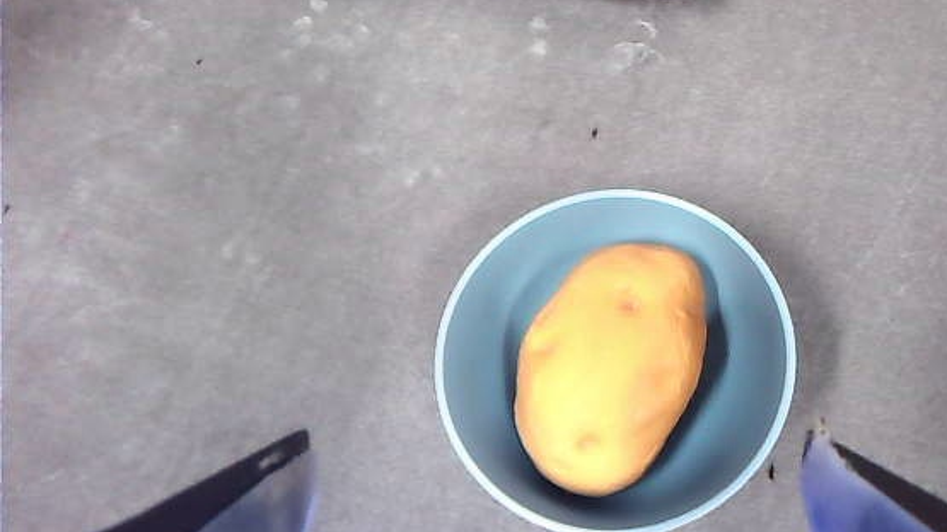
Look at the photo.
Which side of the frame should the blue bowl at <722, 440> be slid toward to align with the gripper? left
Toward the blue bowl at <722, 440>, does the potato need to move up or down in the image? down
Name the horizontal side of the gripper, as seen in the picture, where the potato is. right
